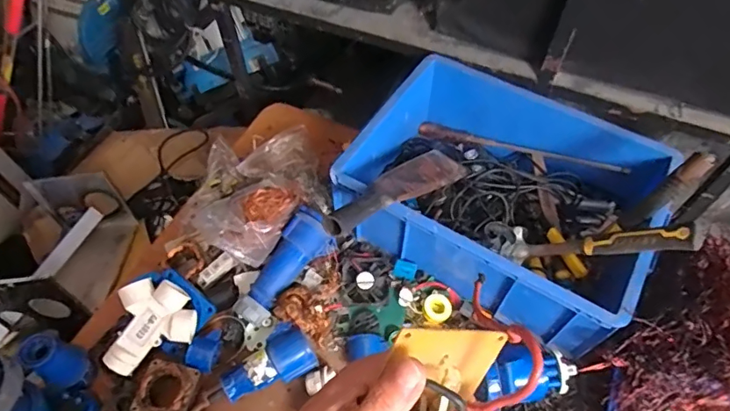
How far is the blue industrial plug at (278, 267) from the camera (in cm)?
81.4
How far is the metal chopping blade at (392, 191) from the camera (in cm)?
79.3
